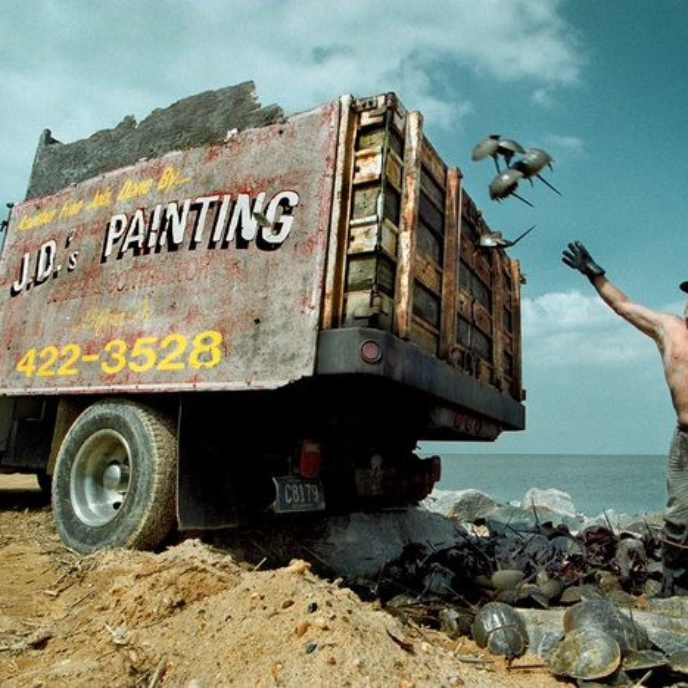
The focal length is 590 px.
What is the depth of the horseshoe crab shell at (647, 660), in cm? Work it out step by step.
Opposite edges: (621, 662), (667, 659)
Physical span ~ 20.9 cm
Apparent span = sqrt((667 - 621)**2 + (662 - 659)**2) = 46 px
Depth = focal length * physical span / apparent span = 590 * 20.9 / 46 = 268.1 cm
